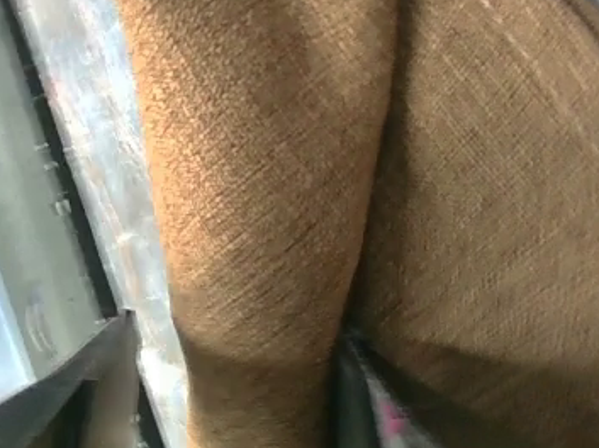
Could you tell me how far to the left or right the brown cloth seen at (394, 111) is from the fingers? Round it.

3 centimeters to the right to line up with the brown cloth seen at (394, 111).

